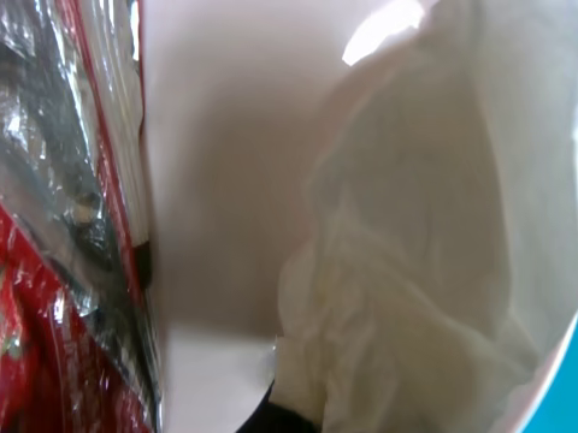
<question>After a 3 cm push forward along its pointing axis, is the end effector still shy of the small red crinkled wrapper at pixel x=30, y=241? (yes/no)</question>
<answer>no</answer>
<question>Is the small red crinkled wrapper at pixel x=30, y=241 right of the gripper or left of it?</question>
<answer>left</answer>
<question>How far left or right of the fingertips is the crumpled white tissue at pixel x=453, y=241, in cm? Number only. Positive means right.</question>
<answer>3.2</answer>
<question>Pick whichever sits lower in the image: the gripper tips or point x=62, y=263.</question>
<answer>the gripper tips</answer>
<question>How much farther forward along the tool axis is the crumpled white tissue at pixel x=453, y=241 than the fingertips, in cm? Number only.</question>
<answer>1.7</answer>
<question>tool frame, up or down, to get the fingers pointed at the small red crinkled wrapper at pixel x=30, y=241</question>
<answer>up</answer>
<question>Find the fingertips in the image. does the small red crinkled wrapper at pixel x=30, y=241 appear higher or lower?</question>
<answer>higher</answer>
